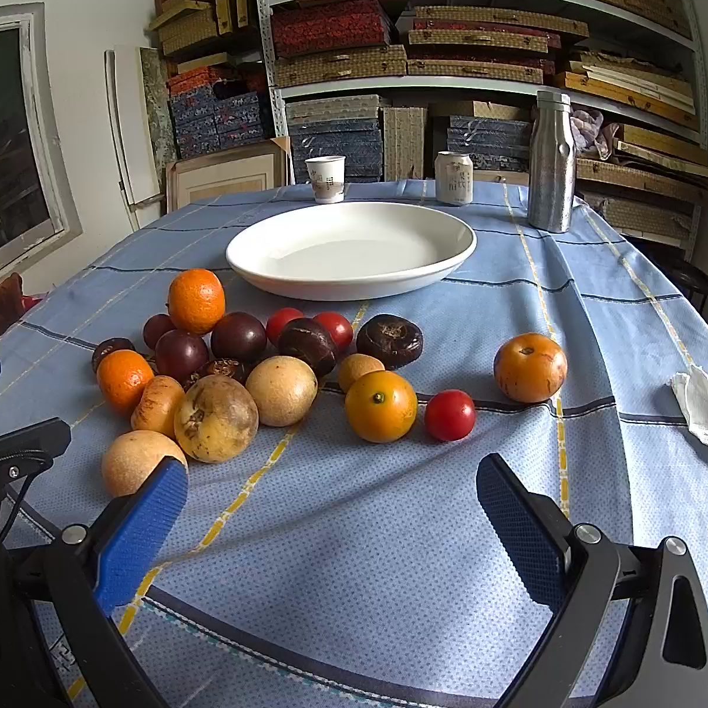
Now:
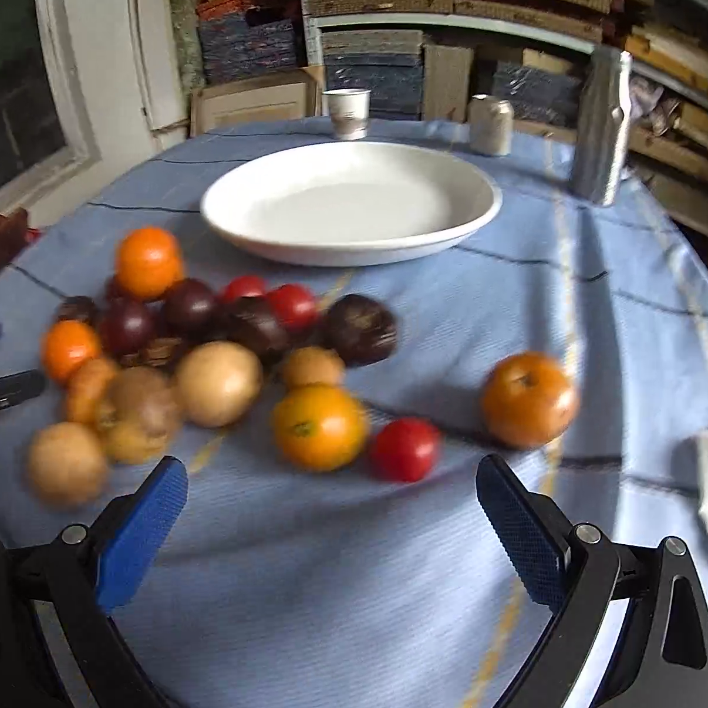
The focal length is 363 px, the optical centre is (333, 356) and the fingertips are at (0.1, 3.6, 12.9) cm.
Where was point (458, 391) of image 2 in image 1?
[476, 376]
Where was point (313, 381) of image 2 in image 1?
[370, 372]
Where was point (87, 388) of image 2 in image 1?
[160, 401]
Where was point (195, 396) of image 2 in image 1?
[269, 399]
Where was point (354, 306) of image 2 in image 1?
[383, 322]
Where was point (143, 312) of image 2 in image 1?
[197, 341]
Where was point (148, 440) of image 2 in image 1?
[237, 432]
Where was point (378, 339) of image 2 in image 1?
[407, 345]
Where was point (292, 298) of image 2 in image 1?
[331, 321]
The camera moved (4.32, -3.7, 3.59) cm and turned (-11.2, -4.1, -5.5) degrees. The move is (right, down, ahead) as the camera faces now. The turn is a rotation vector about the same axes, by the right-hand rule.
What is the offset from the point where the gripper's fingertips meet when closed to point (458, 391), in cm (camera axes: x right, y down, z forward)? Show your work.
In image 1: (476, 376)
Lens distortion: small
Corrected for the turn = (476, 376) rotated by (11.2, 4.1, 5.5) degrees = (508, 320)
Parallax in y = 320 - 391 = -71 px
Pixels from centre = 320 - 356 = -36 px
Depth = (focal length × move down - pixels from centre × move ahead) / parallax = (363 × (-3.7) - (-36) × 3.59) / (-71) = (-1343.1 - (-129.24)) / (-71) = -1213.86 / (-71) = 17.1 cm
Right of the camera ≈ 6.1 cm
Down from the camera ≈ 1.7 cm
From the fingertips = (right, down, depth) - fingertips = (6.1, 1.7, 17.1) - (0.1, 3.6, 12.9) = (6.0, -1.9, 4.2) cm
If I closed now, would that point be between the fingertips? no
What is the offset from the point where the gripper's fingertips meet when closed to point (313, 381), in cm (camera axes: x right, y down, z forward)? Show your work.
In image 1: (370, 372)
Lens distortion: small
Corrected for the turn = (370, 372) rotated by (11.2, 4.1, 5.5) degrees = (399, 305)
Parallax in x = 399 - 313 = 86 px
Pixels from centre = 399 - 333 = 66 px
Depth = (focal length × move right - pixels from centre × move ahead) / parallax = (363 × 4.32 - 66 × 3.59) / 86 = (1568.16 - 236.94) / 86 = 1331.22 / 86 = 15.5 cm
Right of the camera = (x - centre x) × depth / focal length = (313 - 333) × 15.5 / 363 = -0.9 cm
Down from the camera = (y - centre y) × depth / focal length = (381 - 356) × 15.5 / 363 = 1.1 cm
From the fingertips = (right, down, depth) - fingertips = (-0.9, 1.1, 15.5) - (0.1, 3.6, 12.9) = (-1.0, -2.5, 2.6) cm
If I closed now, would that point be between the fingertips? no
